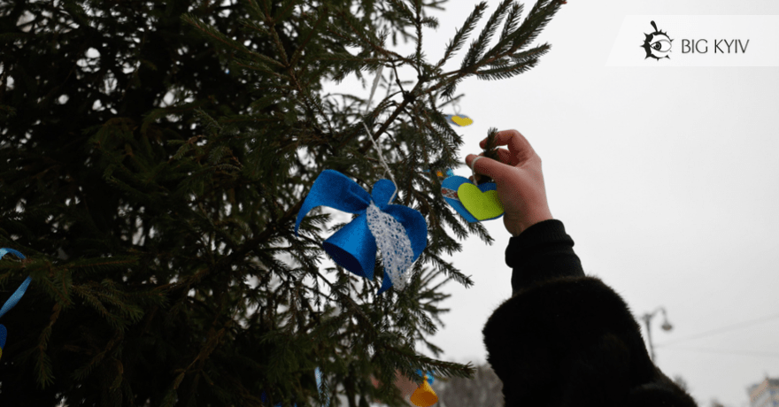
(1) Length of the straight line joining the hanging decoration string seen at (372, 135) and the blue ribbon seen at (357, 232)?
Solution: Around 150 millimeters, point to point.
(2) How far back from the lens is the blue ribbon seen at (357, 232)?
Solution: I'd say 503 millimeters.
(3) what's the real distance the white lace ribbon seen at (391, 244) to the green heart ornament seen at (480, 202)
Solution: Straight line: 100 millimeters.
(4) camera distance: the spot at (515, 186) less than the hanging decoration string seen at (372, 135)? Yes or no?
Solution: yes
(5) How far off is the green heart ornament from whoever took this picture?
Solution: I'd estimate 519 millimeters.
(6) Looking at this photo, what's the depth of the white lace ribbon seen at (391, 244)?
Solution: Estimated at 502 millimeters.
